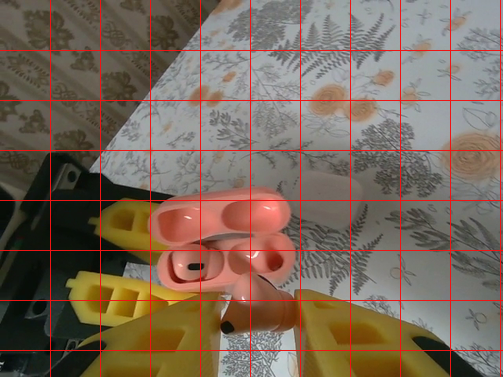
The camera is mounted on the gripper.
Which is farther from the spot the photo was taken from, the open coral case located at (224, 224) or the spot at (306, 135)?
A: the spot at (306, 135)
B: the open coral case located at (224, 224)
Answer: A
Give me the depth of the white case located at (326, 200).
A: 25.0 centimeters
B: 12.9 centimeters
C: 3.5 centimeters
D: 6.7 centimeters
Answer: A
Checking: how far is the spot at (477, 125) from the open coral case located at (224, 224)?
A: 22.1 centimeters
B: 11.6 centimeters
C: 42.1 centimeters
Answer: A
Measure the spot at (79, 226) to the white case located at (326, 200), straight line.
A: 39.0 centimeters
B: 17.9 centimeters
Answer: B
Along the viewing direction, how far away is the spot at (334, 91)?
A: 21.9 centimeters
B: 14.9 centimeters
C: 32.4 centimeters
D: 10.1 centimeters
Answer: C
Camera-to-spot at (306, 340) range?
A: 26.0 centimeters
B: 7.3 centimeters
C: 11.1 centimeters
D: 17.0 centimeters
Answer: B
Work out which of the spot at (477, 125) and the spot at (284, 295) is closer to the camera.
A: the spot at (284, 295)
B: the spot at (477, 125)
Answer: A
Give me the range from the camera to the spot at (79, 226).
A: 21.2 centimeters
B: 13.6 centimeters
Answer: B
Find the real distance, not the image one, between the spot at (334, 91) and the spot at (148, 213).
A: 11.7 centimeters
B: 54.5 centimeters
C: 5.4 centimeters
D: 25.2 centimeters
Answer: D
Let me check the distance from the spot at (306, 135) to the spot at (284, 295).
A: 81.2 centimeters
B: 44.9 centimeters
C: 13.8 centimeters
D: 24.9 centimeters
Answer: D
